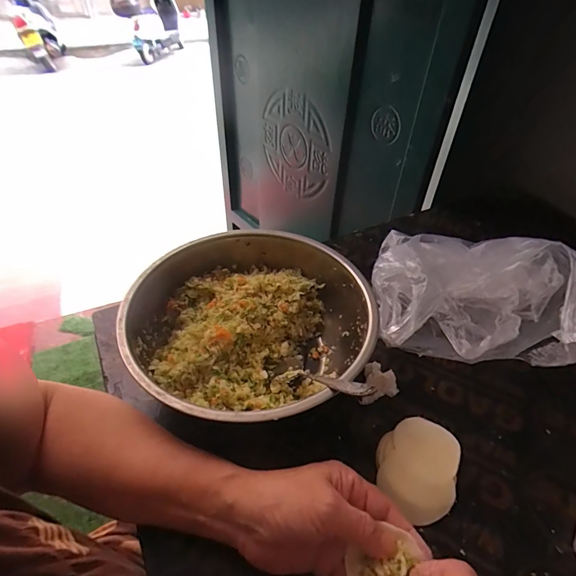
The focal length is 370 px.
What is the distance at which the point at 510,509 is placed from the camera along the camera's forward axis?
1.062 ft

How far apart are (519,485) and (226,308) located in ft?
1.069

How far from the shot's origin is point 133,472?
0.284 meters

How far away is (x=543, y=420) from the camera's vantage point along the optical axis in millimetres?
381

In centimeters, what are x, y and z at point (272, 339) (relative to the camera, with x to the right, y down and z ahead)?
(-1.8, 5.9, 42.6)

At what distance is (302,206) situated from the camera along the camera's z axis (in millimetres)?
964

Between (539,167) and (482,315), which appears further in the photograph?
(539,167)

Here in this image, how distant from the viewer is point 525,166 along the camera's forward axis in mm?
740

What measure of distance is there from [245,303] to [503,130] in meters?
0.631

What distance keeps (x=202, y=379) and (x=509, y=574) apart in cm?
29.9

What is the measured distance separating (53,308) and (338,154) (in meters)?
1.505

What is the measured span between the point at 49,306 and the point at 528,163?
1.827m

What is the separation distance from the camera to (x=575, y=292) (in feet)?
1.074

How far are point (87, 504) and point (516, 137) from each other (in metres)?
0.864

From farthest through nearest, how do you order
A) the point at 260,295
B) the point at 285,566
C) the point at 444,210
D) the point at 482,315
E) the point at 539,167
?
the point at 539,167, the point at 444,210, the point at 482,315, the point at 260,295, the point at 285,566

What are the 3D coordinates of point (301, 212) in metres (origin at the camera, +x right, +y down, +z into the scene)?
(0.036, -0.196, 0.977)

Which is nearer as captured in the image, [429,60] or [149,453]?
[149,453]

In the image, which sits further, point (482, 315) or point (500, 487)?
point (482, 315)

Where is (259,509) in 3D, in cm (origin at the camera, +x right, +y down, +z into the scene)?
(-2.0, 15.1, 25.5)

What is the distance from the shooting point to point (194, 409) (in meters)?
0.290

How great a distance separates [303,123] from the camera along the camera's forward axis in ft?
2.717

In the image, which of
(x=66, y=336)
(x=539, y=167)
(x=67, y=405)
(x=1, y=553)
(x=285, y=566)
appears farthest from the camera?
(x=66, y=336)

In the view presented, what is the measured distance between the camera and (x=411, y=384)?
40.9 centimetres
